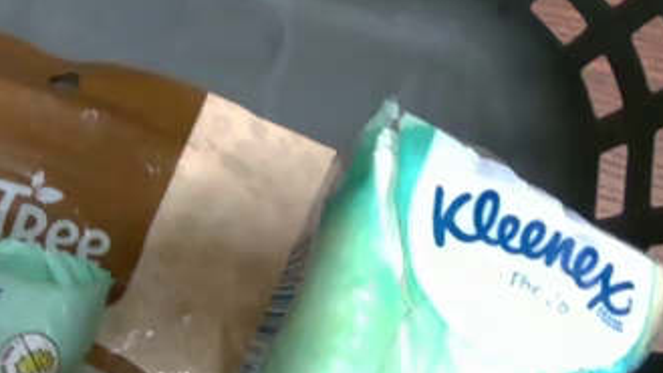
Question: What's the 3D distance the spot at (466, 31) to the spot at (29, 333)? Round it.
Answer: Approximately 15cm

Question: Distance of the spot at (93, 3) from the lens? Round it.
Answer: Approximately 20cm

Question: So is the spot at (466, 31) further from the camera than 10cm, would you say?
Answer: Yes

Question: What's the distance from my viewpoint to the spot at (492, 337)? Round it.
Answer: Approximately 8cm

Question: quick check: the spot at (29, 333) or the spot at (422, 41) closer to cam?
Answer: The spot at (29, 333)

Question: Compute the depth of the spot at (25, 103) in camera coordinates. Round it.
Answer: Approximately 17cm

Question: Report the depth value at the spot at (432, 39). Round it.
Answer: Approximately 21cm

